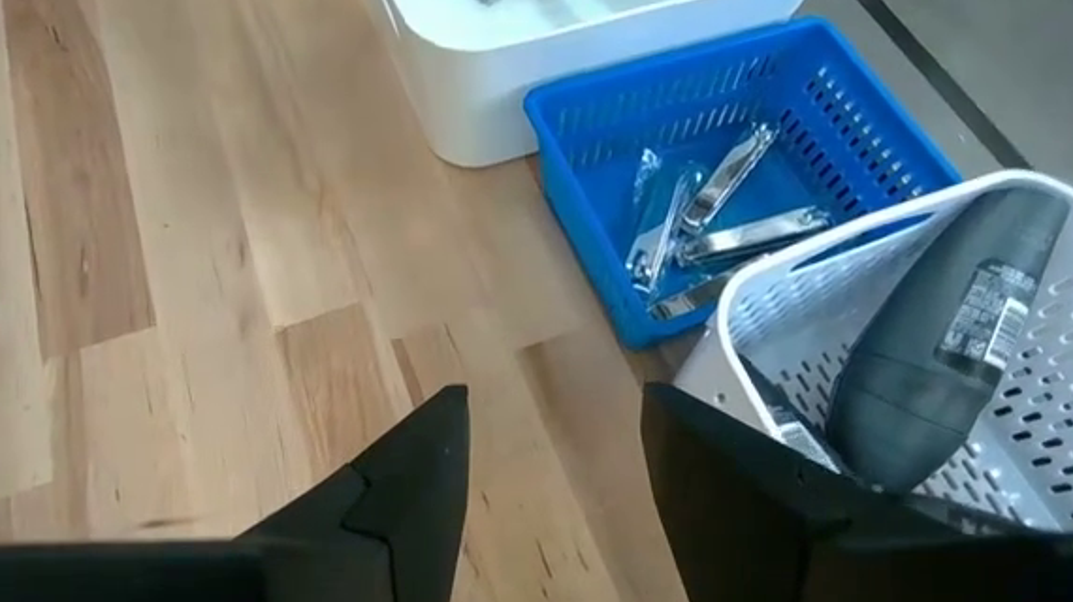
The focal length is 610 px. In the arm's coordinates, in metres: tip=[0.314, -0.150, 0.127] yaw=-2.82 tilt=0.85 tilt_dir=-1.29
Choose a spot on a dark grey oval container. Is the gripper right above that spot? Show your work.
Dark grey oval container: at (938, 347)
Where the gripper would land: (516, 520)
Gap right in the picture ~ 0.137 m
Gap up in the picture ~ 0.047 m
Picture right, in the arm's axes = (cos(yaw), sin(yaw)) = (cos(-2.82), sin(-2.82)) = (-0.949, -0.316)
Picture up, in the arm's axes = (-sin(yaw), cos(yaw)) = (0.316, -0.949)
Move = gap right * picture right + gap up * picture up = 0.137 * (-0.949, -0.316) + 0.047 * (0.316, -0.949) = (-0.115, -0.088) m
Target = tip + move = (0.314, -0.150) + (-0.115, -0.088) = (0.199, -0.238) m
Distance to move = sqrt((-0.115)**2 + (-0.088)**2) = 0.145 m
Lined up (within 0.02 m)? 0.145 >= 0.02, so no
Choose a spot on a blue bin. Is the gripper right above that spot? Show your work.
Blue bin: at (740, 151)
Where the gripper would land: (516, 520)
Gap right in the picture ~ 0.108 m
Gap up in the picture ~ 0.170 m
Picture right, in the arm's axes = (cos(yaw), sin(yaw)) = (cos(-2.82), sin(-2.82)) = (-0.949, -0.316)
Picture up, in the arm's axes = (-sin(yaw), cos(yaw)) = (0.316, -0.949)
Move = gap right * picture right + gap up * picture up = 0.108 * (-0.949, -0.316) + 0.170 * (0.316, -0.949) = (-0.049, -0.195) m
Target = tip + move = (0.314, -0.150) + (-0.049, -0.195) = (0.265, -0.345) m
Distance to move = sqrt((-0.049)**2 + (-0.195)**2) = 0.201 m
Lined up (within 0.02 m)? 0.201 >= 0.02, so no
